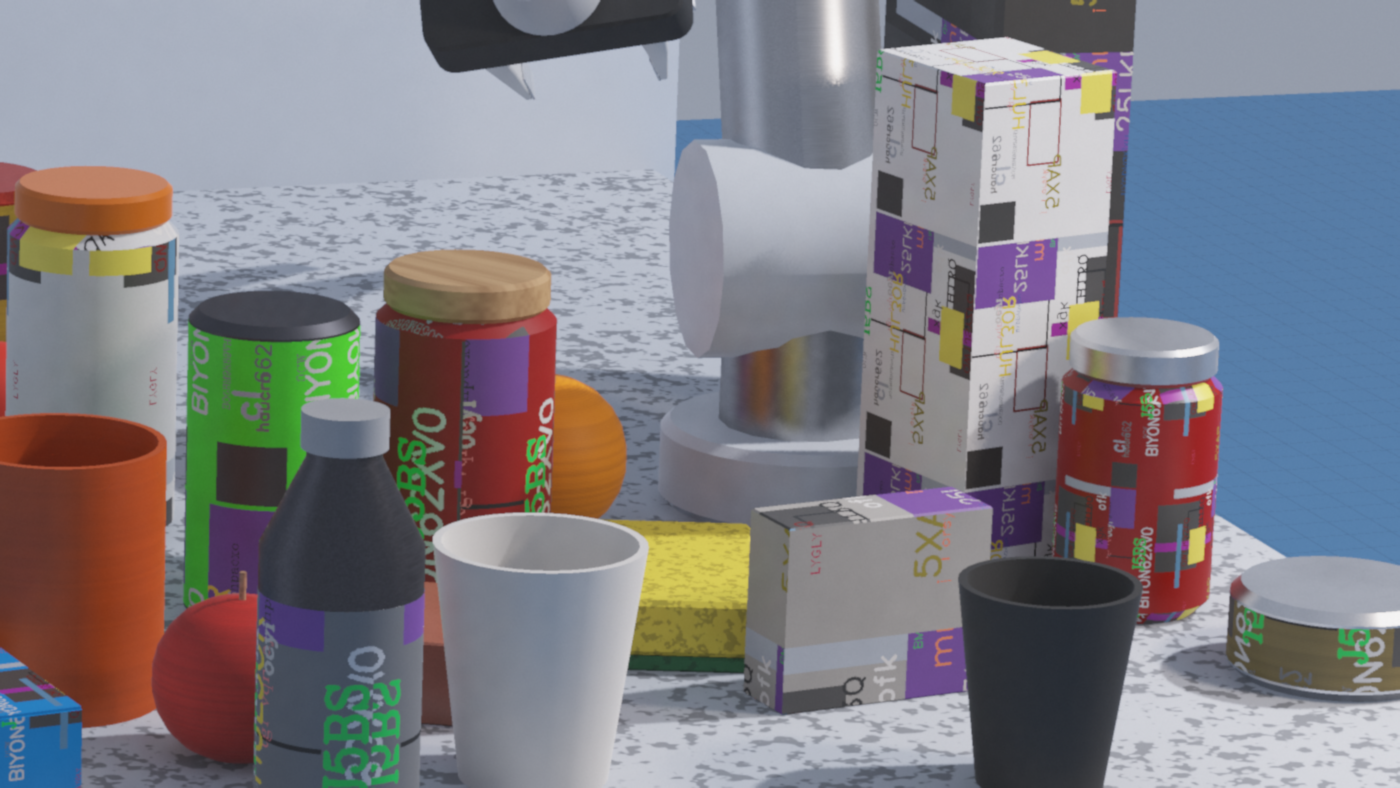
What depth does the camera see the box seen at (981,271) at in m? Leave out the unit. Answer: 2.35
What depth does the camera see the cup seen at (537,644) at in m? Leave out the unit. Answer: 2.10
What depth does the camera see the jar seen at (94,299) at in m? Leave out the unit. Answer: 2.37
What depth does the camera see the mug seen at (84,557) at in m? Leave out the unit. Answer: 2.16
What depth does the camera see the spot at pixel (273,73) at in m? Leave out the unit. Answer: 3.03
